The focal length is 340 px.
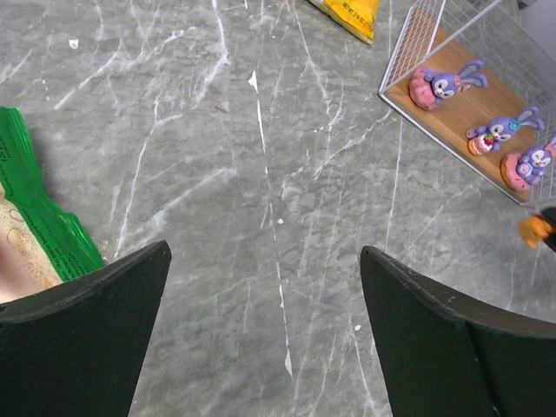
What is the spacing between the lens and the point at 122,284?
105 mm

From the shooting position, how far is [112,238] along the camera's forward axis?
0.290 m

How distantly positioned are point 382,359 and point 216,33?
0.375m

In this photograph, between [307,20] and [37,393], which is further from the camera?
[307,20]

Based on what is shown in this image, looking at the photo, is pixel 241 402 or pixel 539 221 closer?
pixel 241 402

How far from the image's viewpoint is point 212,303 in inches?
12.27

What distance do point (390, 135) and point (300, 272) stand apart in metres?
0.230

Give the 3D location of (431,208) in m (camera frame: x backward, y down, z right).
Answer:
(-0.451, -0.002, 0.206)

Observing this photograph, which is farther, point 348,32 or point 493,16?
point 493,16

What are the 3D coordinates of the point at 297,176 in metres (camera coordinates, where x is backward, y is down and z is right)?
(-0.378, -0.038, 0.023)

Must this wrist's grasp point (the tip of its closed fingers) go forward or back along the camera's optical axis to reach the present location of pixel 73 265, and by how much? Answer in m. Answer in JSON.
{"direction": "forward", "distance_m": 0.068}

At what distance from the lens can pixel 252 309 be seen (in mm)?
325

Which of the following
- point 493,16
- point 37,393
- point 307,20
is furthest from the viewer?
point 493,16

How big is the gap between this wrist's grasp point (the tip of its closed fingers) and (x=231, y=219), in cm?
19.2

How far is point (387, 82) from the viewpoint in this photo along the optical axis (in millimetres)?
461

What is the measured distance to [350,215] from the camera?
39.6 cm

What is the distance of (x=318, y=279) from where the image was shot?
361 mm

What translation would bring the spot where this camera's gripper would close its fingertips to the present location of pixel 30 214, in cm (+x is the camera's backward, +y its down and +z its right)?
(-6.4, -1.6, -15.0)

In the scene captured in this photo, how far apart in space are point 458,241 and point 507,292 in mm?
111

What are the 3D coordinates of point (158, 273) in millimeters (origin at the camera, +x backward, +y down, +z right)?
(-137, 25, -48)

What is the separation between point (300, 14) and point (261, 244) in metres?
0.305

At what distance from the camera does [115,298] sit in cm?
10.1

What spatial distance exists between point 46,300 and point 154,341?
0.226 meters

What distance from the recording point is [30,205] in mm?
219

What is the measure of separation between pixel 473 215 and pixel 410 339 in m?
0.462

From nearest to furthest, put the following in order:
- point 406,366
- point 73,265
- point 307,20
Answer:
point 406,366 < point 73,265 < point 307,20

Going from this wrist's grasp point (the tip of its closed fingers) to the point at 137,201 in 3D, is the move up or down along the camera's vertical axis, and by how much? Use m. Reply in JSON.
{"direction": "up", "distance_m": 0.026}
